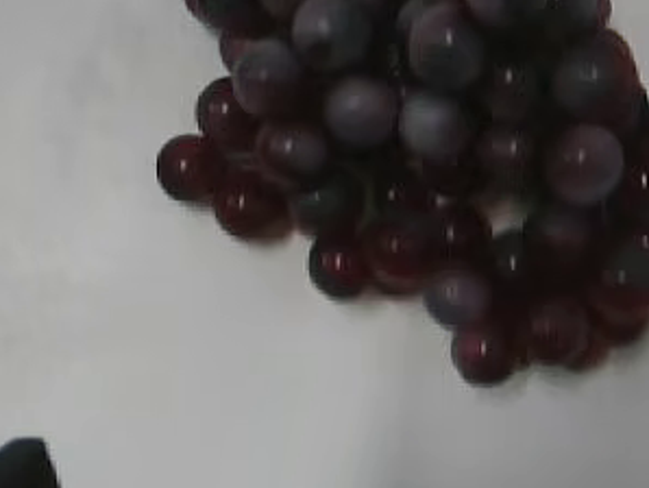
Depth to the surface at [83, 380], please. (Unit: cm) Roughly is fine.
Measured from the camera, the surface at [83, 380] is 27cm away.

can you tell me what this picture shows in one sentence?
a bunch of dark red and purple grapes on a plain whitish surface, with a bit of something black in the bottom left corner.

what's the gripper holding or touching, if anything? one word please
nothing

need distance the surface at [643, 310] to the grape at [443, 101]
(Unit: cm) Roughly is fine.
The vector from the surface at [643, 310] to the grape at [443, 101] has a length of 7cm.

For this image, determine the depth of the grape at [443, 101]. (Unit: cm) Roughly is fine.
From the viewpoint of this photo, the grape at [443, 101] is 24cm away.

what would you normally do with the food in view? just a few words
eat it as a snack

